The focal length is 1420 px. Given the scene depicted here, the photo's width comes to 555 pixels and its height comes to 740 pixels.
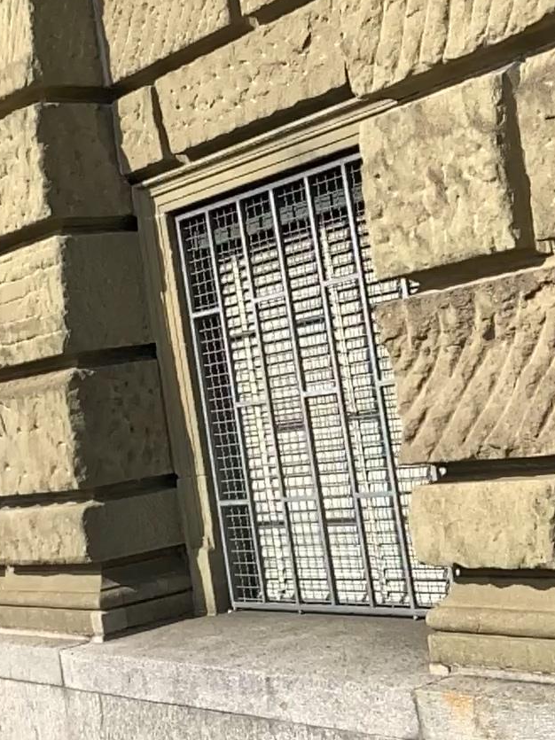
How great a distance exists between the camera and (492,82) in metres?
3.51

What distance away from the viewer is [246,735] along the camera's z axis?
14.0 ft

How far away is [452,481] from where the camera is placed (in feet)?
12.1

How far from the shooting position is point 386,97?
3.75m

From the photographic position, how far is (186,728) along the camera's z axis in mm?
4487

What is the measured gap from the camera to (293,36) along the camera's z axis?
15.1 feet

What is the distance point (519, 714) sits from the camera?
3.49 meters

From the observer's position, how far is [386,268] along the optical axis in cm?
376
